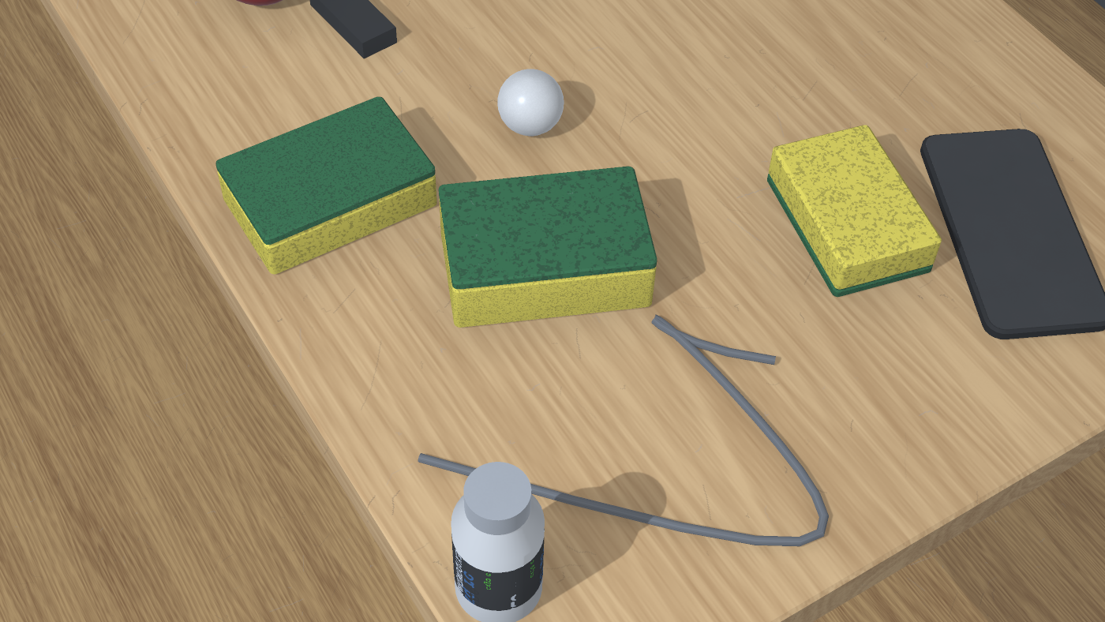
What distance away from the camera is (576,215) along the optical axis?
845 millimetres

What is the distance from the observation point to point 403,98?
3.130 feet

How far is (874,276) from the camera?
860 mm

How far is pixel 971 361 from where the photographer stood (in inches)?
33.08

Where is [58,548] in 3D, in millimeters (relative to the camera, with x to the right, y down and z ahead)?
(-534, 257, 1669)

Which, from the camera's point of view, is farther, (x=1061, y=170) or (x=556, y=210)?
(x=1061, y=170)

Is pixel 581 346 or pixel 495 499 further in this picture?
pixel 581 346

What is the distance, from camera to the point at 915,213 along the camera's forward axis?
86.6cm

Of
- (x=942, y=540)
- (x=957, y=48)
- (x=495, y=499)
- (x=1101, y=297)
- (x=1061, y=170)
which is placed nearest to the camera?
(x=495, y=499)

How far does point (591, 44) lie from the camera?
98.7 cm

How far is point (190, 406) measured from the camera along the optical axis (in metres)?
1.785

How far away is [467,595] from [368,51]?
0.394 metres

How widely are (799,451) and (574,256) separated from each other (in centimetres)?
15.7

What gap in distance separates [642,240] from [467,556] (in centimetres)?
22.2

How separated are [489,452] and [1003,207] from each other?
1.112ft

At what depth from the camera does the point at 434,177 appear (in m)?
0.881

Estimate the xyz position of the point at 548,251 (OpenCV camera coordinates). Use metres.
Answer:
(-0.002, -0.032, 0.829)

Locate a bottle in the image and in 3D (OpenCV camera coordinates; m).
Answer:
[498,545], at (-0.024, 0.104, 0.685)
